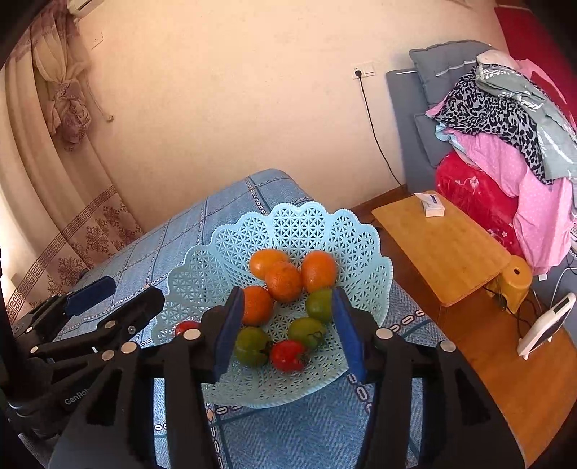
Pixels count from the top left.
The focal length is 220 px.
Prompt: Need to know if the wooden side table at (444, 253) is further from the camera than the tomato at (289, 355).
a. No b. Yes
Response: b.

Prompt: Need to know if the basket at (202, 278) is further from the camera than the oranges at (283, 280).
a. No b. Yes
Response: b.

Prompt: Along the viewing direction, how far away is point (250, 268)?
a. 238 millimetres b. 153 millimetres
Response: a.

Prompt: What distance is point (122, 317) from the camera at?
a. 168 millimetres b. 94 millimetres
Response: b.

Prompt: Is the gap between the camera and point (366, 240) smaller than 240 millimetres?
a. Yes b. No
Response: a.

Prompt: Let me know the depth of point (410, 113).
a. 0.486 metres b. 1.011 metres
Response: b.

